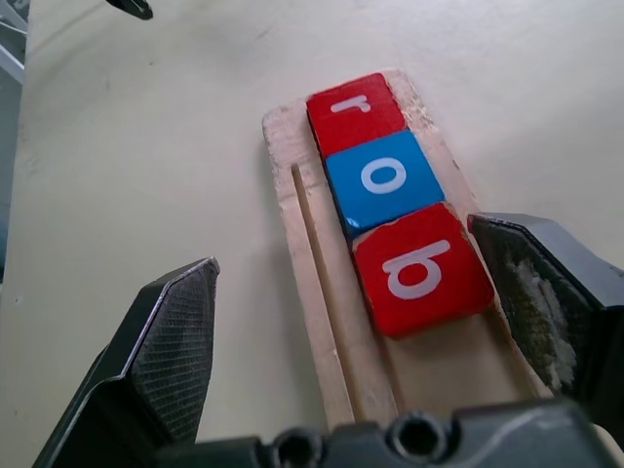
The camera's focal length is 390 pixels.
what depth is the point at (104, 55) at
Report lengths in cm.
20.4 centimeters
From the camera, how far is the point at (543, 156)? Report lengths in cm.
12.4 centimeters
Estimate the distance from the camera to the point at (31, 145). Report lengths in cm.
17.9 centimeters
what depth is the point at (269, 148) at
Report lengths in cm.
14.2 centimeters
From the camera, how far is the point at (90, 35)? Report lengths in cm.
21.6 centimeters
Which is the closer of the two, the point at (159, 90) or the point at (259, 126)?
the point at (259, 126)
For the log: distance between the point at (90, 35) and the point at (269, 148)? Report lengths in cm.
15.5 centimeters
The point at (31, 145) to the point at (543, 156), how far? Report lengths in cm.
21.5 centimeters
